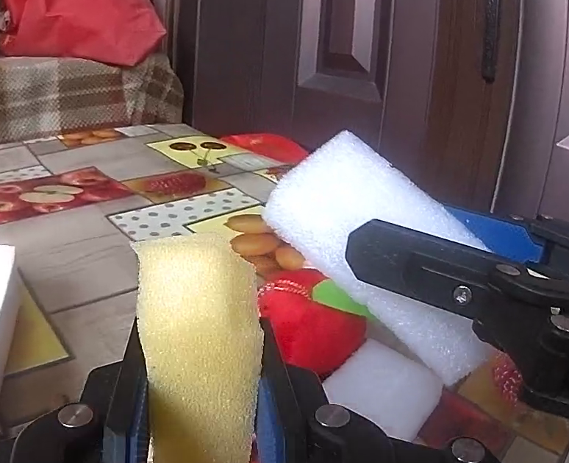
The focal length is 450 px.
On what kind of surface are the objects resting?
The objects are resting on a table surface patterned with fruit images, polka dots and wood-like panels.
Which would the camera see as farther away: the yellow sponge at pixel (x=202, y=358) or the point at (x=215, y=1)?
point at (x=215, y=1)
How far does the point at (x=220, y=362) sit from the point at (x=409, y=358)? I need it in inches.
7.0
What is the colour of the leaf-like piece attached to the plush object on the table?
Bright green.
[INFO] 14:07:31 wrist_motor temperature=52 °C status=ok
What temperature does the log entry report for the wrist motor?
The log entry reports a wrist motor temperature of 52 °C.
Depth of the point at (x=159, y=71) from the viewer? I need it in inches.
31.2
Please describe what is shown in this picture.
A black gripper holds an upright yellow sponge in the foreground, while another black gripper holds a white foam block above a patterned table with a red plush object on it.
